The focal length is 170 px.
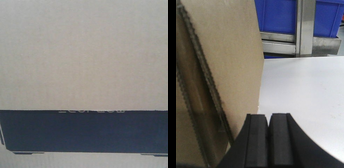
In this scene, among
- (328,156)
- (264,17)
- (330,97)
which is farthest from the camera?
(264,17)

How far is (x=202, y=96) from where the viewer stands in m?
0.102

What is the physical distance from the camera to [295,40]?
692 millimetres

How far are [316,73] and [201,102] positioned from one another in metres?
0.499

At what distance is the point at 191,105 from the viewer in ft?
0.327

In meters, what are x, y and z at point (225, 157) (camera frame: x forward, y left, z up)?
(0.073, 0.014, -0.030)

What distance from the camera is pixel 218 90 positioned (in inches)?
4.26

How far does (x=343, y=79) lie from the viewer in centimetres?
51.2

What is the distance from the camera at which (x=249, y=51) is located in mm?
223

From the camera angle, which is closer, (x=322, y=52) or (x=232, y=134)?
(x=232, y=134)

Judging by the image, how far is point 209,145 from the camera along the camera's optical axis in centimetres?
11.7

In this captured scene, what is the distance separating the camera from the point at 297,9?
2.079ft

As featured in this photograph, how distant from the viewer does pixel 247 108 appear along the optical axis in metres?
0.193

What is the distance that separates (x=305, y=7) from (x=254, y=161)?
0.651 meters

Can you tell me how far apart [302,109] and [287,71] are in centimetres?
19.6

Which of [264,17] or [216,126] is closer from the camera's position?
[216,126]

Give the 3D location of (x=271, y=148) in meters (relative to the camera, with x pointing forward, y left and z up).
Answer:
(0.081, -0.005, -0.030)

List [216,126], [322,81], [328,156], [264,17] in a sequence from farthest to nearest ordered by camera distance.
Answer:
1. [264,17]
2. [322,81]
3. [216,126]
4. [328,156]

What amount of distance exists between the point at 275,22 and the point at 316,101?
0.415 meters

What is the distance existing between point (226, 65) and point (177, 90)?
0.042 m

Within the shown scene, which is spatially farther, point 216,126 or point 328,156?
point 216,126

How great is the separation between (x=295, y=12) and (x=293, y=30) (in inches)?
2.77

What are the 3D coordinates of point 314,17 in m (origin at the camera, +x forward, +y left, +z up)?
(0.635, -0.204, 0.249)
